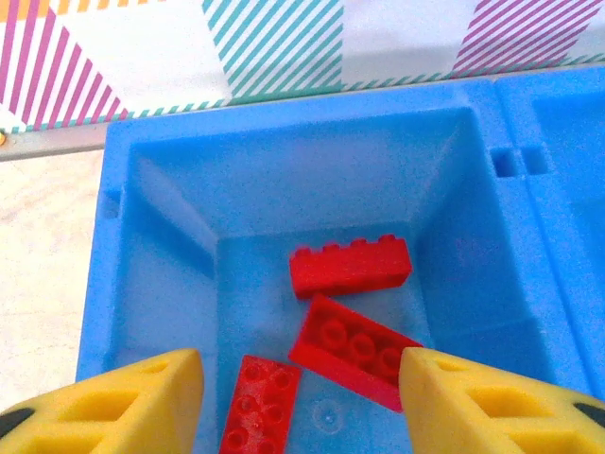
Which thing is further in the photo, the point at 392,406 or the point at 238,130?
the point at 392,406

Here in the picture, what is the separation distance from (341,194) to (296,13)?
0.416 ft

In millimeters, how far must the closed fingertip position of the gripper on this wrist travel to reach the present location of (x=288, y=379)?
111

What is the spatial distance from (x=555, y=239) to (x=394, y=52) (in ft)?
0.660

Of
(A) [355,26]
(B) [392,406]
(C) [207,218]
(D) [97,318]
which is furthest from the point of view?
(A) [355,26]

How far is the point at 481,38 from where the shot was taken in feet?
0.867

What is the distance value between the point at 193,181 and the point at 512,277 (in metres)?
0.138

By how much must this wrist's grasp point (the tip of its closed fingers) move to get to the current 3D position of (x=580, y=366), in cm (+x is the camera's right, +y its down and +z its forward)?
(8.1, 0.5, 1.3)

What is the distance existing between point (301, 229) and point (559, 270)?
14.6 centimetres

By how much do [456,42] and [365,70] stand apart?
0.217 feet

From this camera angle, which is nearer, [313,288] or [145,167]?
[145,167]

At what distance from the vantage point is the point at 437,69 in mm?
289

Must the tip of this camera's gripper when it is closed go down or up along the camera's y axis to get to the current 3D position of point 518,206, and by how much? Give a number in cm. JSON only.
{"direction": "up", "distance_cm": 4.2}

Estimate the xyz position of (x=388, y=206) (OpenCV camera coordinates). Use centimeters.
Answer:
(5.2, -1.2, 20.9)

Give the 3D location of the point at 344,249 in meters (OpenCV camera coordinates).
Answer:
(0.026, 0.011, 0.204)

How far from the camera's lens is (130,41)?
0.242 m

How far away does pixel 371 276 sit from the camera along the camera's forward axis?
19.8 cm

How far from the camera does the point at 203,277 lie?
220 mm

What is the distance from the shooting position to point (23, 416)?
0.061 metres

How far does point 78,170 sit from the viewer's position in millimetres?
275

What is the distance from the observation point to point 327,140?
0.505 feet

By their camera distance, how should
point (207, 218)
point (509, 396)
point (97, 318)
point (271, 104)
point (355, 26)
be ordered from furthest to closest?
1. point (355, 26)
2. point (207, 218)
3. point (271, 104)
4. point (97, 318)
5. point (509, 396)

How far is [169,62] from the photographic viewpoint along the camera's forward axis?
0.262 metres

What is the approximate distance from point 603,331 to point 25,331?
0.295m

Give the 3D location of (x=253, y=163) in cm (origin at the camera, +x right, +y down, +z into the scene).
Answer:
(-2.0, -2.9, 16.8)

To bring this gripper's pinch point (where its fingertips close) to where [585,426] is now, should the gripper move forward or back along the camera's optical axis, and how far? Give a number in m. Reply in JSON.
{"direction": "back", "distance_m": 0.036}

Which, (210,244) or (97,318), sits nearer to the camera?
(97,318)
